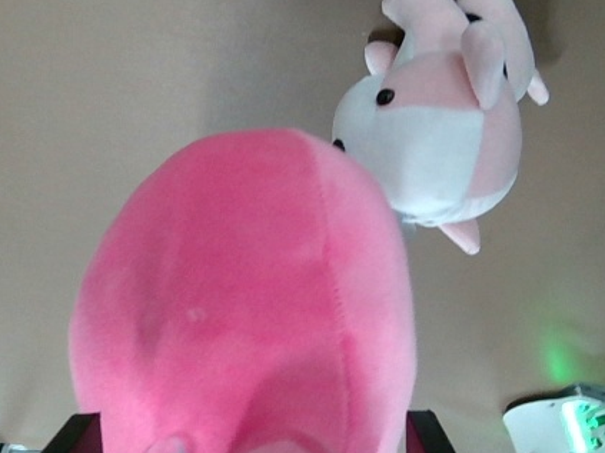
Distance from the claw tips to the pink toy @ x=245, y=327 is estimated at 1.2 in.
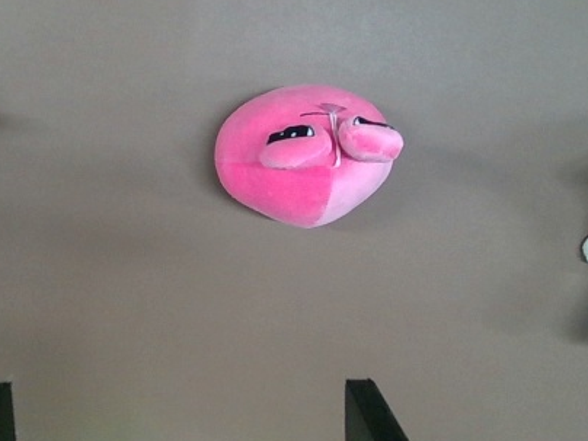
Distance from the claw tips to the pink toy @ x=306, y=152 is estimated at 14.4 in.
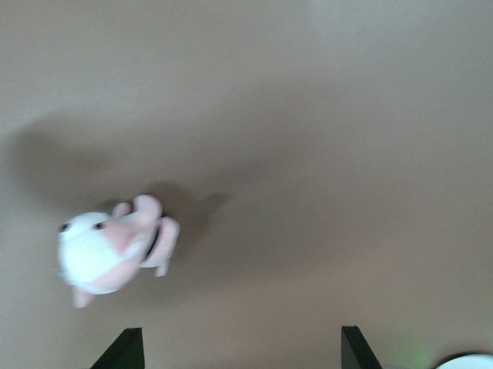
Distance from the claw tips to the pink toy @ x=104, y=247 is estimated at 13.4 in.
